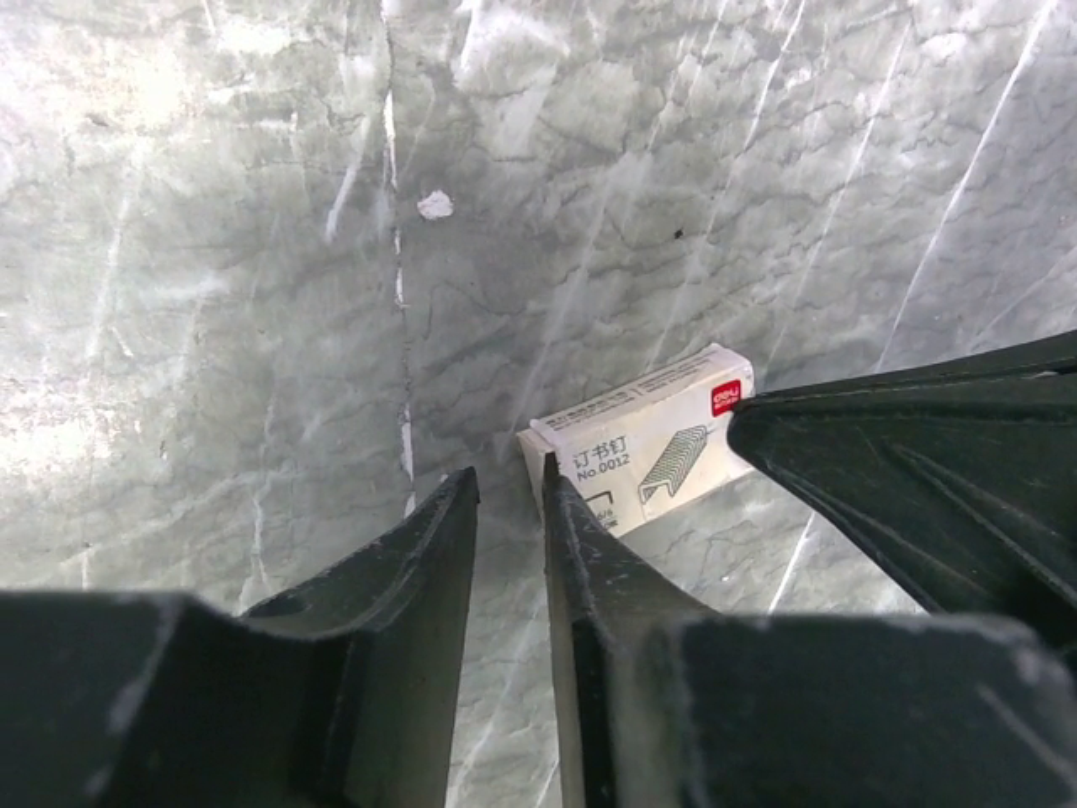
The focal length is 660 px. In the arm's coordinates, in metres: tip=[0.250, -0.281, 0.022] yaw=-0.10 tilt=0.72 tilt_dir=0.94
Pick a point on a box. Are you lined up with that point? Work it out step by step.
Box: pixel (641, 446)
Going straight down, the gripper lands at: (494, 470)
Gap right in the image ≈ 0.032 m
Gap up in the image ≈ 0.006 m
Image right, in the arm's axes = (cos(yaw), sin(yaw)) = (cos(-0.10), sin(-0.10)) = (0.995, -0.100)
Image up, in the arm's axes = (-sin(yaw), cos(yaw)) = (0.100, 0.995)
Move = gap right · image right + gap up · image up = 0.032 · (0.995, -0.100) + 0.006 · (0.100, 0.995) = (0.032, 0.003) m
Goal = tip + move = (0.250, -0.281) + (0.032, 0.003) = (0.282, -0.278) m
Distance to move = √(0.032² + 0.003²) = 0.032 m
Lined up (within 0.02 m)? 0.032 ≥ 0.02, so no
